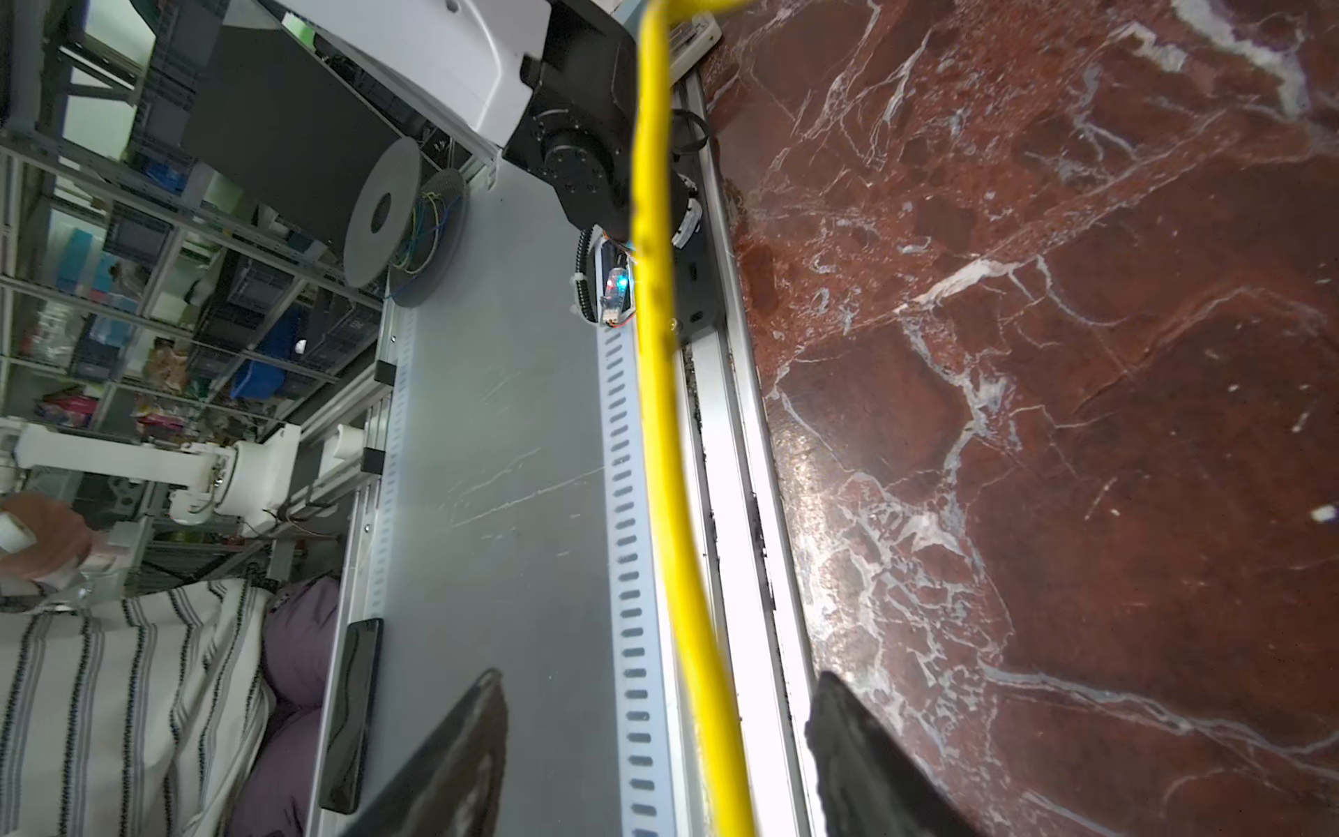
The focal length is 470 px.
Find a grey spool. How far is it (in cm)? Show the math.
Pixel: (383, 207)
Edges: (352, 286), (411, 140)
Size in the image = √((411 - 352)² + (286 - 140)²) = 157 px
Actual size ≈ 19.6 cm
Distance = focal length × actual size / size in the image = 470 × 19.6 / 157 = 58.7 cm
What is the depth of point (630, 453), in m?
0.343
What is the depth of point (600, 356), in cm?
39.0
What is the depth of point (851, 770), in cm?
6.8
